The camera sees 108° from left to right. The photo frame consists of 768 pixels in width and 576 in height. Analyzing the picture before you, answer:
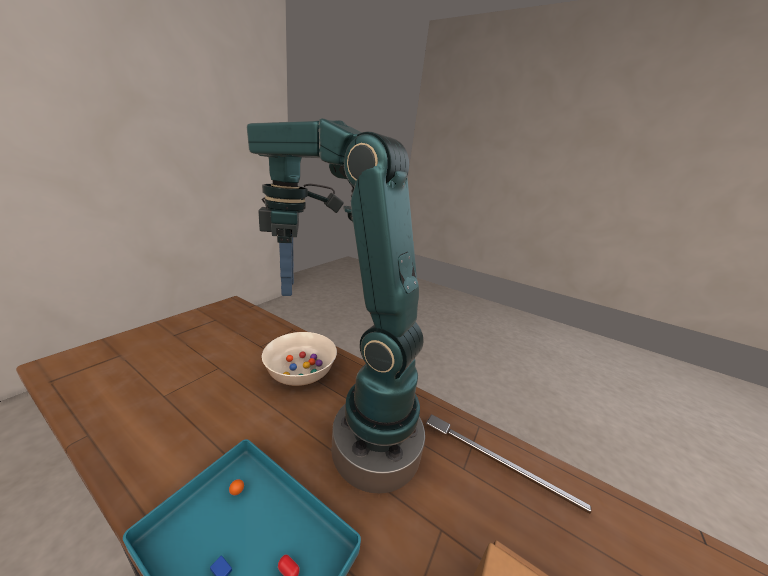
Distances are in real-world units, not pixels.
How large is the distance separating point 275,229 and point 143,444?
15.07 inches

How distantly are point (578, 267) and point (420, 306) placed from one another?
7.114 ft

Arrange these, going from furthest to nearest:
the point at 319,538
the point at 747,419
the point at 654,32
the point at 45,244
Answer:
the point at 654,32, the point at 747,419, the point at 45,244, the point at 319,538

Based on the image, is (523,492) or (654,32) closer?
(523,492)

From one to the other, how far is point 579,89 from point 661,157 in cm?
108.7

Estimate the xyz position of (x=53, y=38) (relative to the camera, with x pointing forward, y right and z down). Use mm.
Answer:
(1171, -1382, -1044)

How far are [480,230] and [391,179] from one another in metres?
3.94

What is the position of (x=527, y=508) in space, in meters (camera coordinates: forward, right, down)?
(0.404, 0.207, 0.318)

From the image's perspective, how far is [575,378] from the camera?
6.696 feet

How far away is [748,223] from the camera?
2.65 metres

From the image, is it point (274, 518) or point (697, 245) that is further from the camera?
point (697, 245)

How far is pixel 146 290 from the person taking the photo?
67.97 inches

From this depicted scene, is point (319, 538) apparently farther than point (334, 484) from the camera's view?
No

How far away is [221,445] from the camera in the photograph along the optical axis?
1.435 ft

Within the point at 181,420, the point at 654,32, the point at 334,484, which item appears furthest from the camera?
the point at 654,32

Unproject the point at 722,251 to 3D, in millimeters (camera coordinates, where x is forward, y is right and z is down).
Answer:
(2788, 3370, -363)

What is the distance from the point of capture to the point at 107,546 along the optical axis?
0.92 meters

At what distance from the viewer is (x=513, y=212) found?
3656 millimetres

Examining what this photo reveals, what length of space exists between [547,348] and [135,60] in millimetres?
3249

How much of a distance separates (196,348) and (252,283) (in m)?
1.87

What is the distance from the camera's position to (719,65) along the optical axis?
2481 mm

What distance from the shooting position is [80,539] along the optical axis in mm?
931

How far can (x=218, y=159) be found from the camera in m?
1.85
